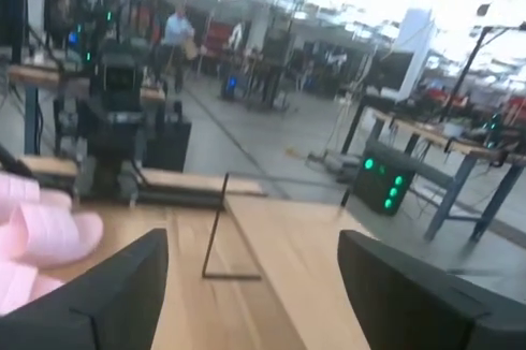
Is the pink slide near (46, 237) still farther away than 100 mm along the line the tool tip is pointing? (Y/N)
Y.

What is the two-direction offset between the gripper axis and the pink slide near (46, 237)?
Left by 242 mm, down by 172 mm.

